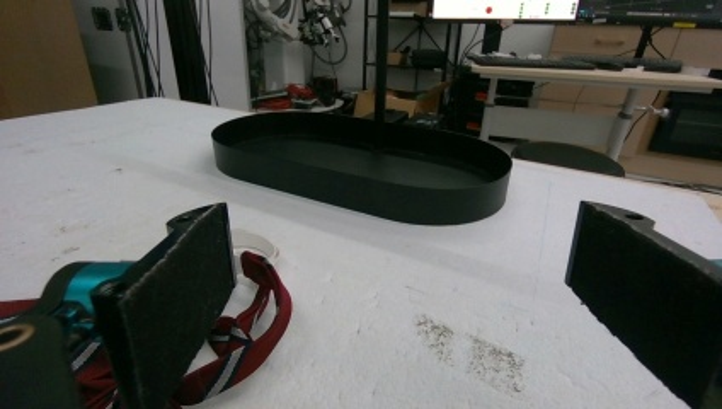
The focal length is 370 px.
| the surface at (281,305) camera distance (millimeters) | 165 |
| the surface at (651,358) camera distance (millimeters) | 71 |
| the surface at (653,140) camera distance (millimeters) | 2189 |
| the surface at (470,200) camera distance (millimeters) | 269 |
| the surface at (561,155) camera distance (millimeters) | 1157 |
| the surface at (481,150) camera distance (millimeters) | 365 |
